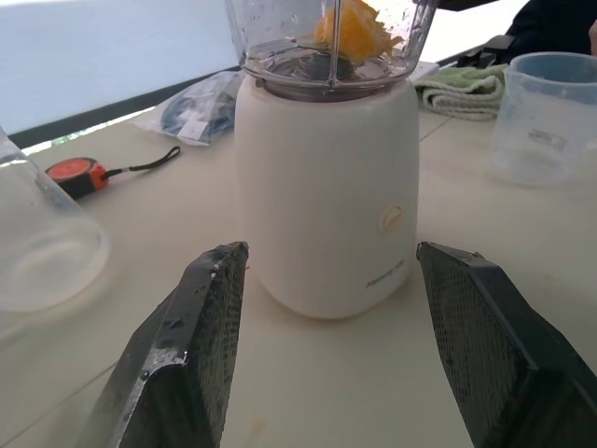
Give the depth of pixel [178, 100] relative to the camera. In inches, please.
about 22.0 in

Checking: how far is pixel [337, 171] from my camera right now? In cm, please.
about 20.8 cm

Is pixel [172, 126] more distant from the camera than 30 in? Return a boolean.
false

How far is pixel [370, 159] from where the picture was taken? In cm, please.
about 20.5 cm

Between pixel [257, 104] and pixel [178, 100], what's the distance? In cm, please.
about 39.2 cm

